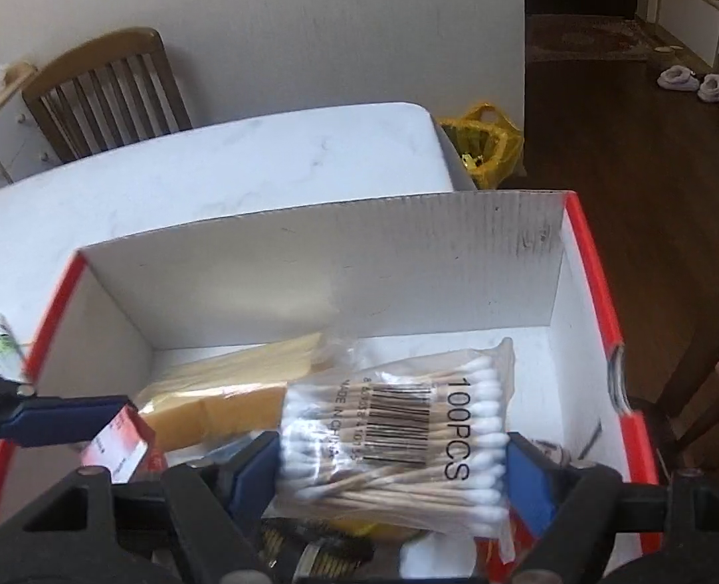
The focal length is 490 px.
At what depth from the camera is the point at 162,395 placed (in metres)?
0.238

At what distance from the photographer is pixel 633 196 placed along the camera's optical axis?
53.97 inches

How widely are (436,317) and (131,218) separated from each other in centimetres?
33.6

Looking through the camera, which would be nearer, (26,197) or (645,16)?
(26,197)

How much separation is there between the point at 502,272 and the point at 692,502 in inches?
7.80

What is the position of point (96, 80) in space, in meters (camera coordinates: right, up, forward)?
(-0.684, 0.553, 1.068)

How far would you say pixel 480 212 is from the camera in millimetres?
231

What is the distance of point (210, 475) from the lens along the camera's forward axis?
0.096m

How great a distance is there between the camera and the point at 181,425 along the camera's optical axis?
22.4 cm

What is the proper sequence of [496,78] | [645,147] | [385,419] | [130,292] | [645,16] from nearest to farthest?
[385,419] < [130,292] < [496,78] < [645,147] < [645,16]

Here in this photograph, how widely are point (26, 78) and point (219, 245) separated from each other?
125.2 cm

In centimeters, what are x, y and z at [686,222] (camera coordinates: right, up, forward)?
(99.0, 22.9, 126.6)

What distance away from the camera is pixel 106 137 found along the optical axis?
1182mm

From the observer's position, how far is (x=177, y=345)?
0.326 meters

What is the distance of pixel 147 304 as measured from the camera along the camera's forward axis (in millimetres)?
294

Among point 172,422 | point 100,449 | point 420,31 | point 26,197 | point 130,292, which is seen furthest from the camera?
point 420,31

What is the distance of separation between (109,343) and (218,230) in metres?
0.107

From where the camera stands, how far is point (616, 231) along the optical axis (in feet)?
4.217

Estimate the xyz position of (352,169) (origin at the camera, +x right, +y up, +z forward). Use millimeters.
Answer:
(-7, 109, 431)

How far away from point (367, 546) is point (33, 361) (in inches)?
7.48

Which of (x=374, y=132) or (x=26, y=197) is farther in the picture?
(x=26, y=197)

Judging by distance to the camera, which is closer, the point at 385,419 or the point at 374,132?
the point at 385,419

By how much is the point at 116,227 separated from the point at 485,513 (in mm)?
457
